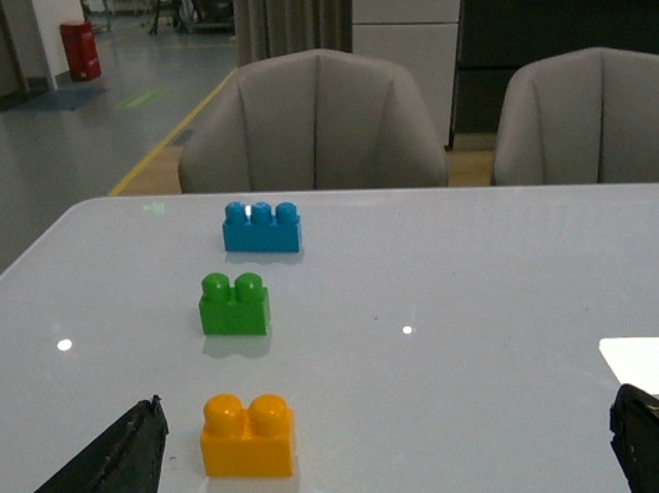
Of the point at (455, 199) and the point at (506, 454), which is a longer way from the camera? The point at (455, 199).
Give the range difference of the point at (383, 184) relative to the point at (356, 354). 52.7 cm.
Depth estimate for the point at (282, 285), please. 63.4 cm.
